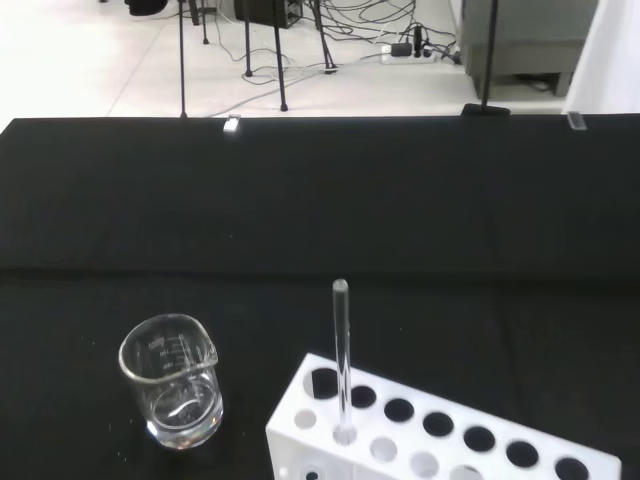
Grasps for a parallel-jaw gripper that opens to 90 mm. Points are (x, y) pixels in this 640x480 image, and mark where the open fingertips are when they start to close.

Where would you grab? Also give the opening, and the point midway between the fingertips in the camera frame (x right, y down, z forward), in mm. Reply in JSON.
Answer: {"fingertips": [[114, 391], [224, 348]], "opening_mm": 90, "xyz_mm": [-122, 104, 496]}

